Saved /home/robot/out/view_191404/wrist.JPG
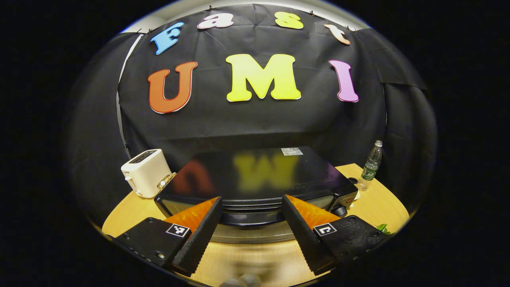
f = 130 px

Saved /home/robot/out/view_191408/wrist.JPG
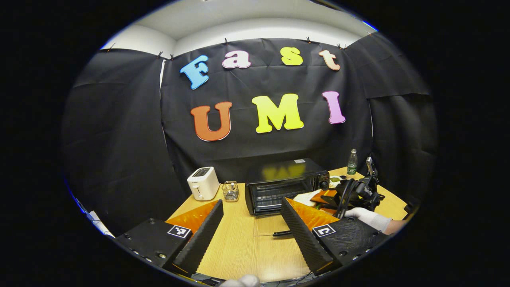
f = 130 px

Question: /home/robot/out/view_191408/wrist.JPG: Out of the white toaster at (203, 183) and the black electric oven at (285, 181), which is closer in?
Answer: It looks like the black electric oven is nearer.

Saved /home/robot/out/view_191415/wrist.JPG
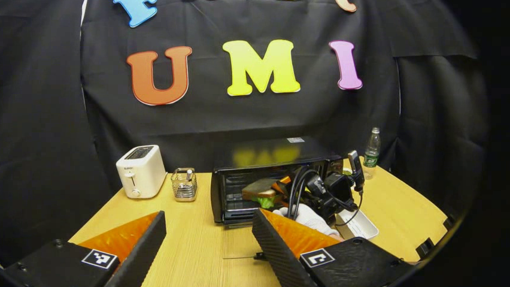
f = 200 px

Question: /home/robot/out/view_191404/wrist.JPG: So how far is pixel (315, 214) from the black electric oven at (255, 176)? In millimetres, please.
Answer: It comes to 128 millimetres.

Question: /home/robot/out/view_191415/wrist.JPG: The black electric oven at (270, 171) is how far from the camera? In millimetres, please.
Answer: The black electric oven at (270, 171) sits about 437 millimetres away.

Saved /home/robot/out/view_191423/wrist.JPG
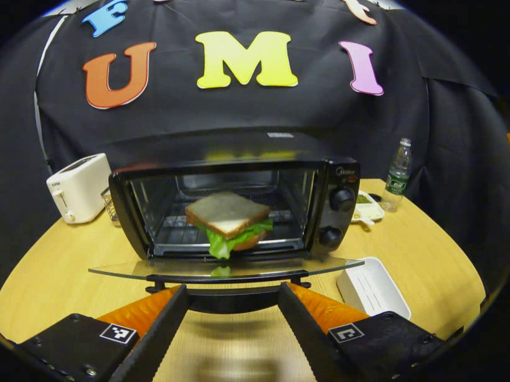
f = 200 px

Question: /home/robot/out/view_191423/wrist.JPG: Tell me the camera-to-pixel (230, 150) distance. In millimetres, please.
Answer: Approximately 271 millimetres.

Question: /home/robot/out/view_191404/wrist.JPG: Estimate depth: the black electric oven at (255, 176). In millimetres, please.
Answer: That's 205 millimetres.

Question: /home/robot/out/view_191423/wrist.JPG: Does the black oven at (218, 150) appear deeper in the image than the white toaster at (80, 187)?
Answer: no

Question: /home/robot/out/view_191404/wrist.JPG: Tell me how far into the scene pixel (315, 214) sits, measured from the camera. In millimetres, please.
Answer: Close to 89 millimetres.

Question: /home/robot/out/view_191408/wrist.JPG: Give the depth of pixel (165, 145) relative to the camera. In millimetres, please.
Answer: The depth is 773 millimetres.

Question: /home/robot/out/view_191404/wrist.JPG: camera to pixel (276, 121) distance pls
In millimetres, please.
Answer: About 541 millimetres.

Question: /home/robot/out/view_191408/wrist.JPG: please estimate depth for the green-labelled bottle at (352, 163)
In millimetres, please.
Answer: I'd say 532 millimetres.

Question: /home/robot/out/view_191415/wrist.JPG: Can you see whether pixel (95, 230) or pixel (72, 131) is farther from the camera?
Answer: Pixel (72, 131), it's more distant.

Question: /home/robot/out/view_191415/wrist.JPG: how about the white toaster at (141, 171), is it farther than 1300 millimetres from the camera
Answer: no

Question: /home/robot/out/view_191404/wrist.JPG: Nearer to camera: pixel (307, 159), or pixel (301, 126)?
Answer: Pixel (307, 159) is closest.

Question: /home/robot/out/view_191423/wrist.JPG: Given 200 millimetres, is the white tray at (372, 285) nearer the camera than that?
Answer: no

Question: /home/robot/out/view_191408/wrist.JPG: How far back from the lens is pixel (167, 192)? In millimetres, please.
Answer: That's 715 millimetres.

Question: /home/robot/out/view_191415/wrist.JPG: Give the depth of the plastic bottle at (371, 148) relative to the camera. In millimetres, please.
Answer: Around 623 millimetres.

